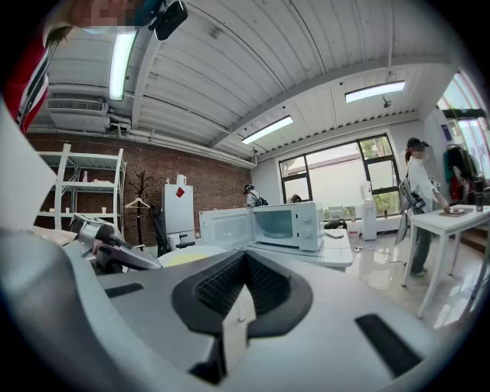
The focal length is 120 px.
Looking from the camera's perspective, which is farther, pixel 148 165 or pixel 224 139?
pixel 224 139

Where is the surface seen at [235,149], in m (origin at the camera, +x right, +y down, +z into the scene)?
(-0.282, -1.366, 3.343)

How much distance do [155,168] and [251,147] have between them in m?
2.60

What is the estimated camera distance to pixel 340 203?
97.42 inches

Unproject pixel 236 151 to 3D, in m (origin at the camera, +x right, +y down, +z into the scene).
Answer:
(-0.267, -1.360, 3.453)

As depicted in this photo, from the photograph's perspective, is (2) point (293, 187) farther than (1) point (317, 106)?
Yes

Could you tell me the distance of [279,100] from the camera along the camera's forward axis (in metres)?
1.49

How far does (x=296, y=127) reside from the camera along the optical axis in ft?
7.78

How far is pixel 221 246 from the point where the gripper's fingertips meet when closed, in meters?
0.52

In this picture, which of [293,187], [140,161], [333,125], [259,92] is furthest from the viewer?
[293,187]

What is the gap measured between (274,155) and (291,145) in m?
0.62

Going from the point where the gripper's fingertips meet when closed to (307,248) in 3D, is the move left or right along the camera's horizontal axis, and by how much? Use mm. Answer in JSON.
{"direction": "right", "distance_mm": 298}

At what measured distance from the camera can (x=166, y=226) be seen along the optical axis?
5.124 feet

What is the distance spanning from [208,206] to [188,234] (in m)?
1.10

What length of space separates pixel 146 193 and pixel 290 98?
2.98 m

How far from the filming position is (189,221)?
1.84 m

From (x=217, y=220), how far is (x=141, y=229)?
2.17m

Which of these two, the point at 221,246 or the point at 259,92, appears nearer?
the point at 221,246

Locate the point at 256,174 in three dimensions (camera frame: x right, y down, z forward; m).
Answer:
(0.433, -0.719, 4.092)

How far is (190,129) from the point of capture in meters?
2.22

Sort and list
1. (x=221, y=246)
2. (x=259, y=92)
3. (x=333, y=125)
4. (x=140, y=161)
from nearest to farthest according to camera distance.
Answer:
(x=221, y=246)
(x=259, y=92)
(x=140, y=161)
(x=333, y=125)

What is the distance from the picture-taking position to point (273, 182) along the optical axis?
3.65 metres

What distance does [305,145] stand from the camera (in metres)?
2.83

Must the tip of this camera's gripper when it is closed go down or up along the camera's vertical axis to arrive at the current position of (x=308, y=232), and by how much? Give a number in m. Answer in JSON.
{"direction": "down", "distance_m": 0.118}

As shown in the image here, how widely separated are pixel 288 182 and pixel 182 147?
120.26 inches

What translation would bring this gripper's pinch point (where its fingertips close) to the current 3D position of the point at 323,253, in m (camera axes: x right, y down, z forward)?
(0.360, 0.212, 0.321)

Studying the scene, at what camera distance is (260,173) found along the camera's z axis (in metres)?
4.00
